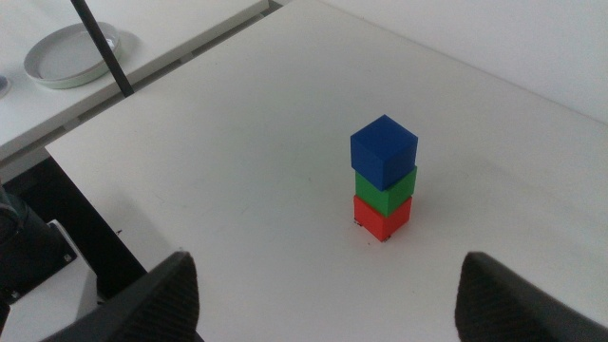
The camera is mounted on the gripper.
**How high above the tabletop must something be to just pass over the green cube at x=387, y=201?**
10 centimeters

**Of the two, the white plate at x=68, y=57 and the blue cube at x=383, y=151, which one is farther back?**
the white plate

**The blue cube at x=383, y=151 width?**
7 centimeters

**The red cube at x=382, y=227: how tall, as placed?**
5 centimeters

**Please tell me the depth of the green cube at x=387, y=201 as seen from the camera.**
47 centimeters

